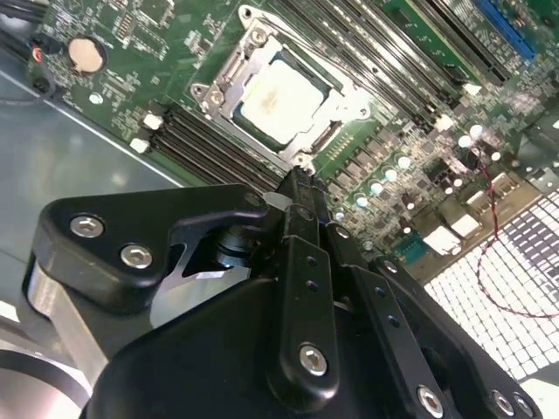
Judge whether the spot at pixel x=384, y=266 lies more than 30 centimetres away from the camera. No.
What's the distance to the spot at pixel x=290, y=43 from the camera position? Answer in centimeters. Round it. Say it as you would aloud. Twenty-one centimetres.
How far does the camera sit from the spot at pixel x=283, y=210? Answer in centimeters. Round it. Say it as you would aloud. Twelve centimetres.
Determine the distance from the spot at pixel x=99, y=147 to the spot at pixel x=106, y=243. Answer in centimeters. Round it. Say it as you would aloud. Nineteen centimetres.
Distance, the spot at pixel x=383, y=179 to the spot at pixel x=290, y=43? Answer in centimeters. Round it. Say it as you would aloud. Eleven centimetres.
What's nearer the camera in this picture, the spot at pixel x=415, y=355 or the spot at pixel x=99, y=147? The spot at pixel x=415, y=355.
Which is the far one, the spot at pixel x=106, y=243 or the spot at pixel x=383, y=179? The spot at pixel x=383, y=179.
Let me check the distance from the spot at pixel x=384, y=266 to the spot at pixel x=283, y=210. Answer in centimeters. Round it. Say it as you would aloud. Four centimetres.
